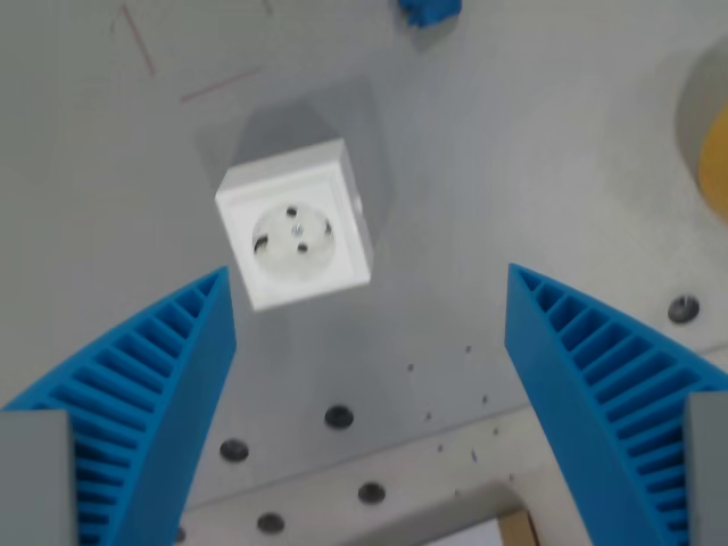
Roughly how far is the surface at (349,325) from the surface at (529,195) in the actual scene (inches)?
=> 4.9 inches or so.
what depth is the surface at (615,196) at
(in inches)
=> 14.7 inches or so.
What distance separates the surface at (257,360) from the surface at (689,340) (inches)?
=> Estimated: 10.1 inches.
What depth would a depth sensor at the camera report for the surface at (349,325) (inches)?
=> That's 15.8 inches.
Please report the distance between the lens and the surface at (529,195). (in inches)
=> 14.6 inches or so.
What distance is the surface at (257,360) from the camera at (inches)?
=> The surface at (257,360) sits about 16.1 inches away.
